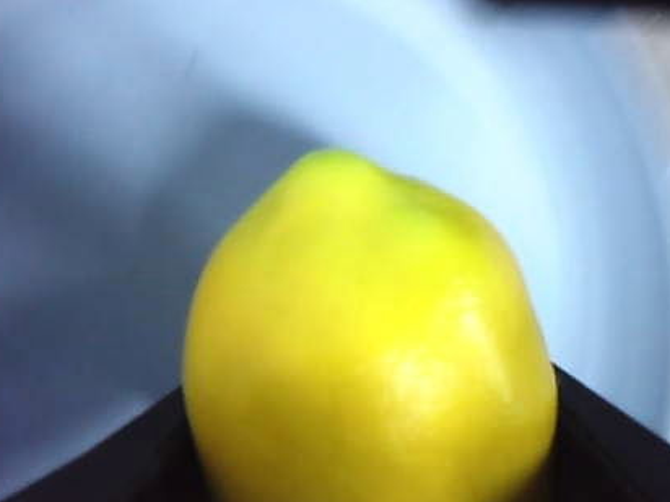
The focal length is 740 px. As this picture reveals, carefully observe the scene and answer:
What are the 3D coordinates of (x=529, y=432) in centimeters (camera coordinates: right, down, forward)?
(2.5, 2.4, 9.6)

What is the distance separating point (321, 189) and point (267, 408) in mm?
31

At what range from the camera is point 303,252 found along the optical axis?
9.7 centimetres

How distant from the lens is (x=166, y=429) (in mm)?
105

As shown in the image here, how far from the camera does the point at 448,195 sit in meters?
0.110

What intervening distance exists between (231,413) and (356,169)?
3.9 cm

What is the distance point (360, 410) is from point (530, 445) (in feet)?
0.082

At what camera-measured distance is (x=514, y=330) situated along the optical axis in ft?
0.318

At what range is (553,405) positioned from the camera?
105 millimetres

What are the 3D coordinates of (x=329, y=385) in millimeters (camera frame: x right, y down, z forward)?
(-1, 16, 90)

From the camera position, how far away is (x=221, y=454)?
0.328ft

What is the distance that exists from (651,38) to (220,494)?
29.9 cm

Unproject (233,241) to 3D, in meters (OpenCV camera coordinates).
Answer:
(-0.015, -0.001, 0.108)

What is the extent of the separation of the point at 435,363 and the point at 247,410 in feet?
0.081

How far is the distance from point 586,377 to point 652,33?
0.161 m

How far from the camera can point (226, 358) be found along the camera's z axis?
0.098 metres

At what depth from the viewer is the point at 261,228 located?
0.342 feet

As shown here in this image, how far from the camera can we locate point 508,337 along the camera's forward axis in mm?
95
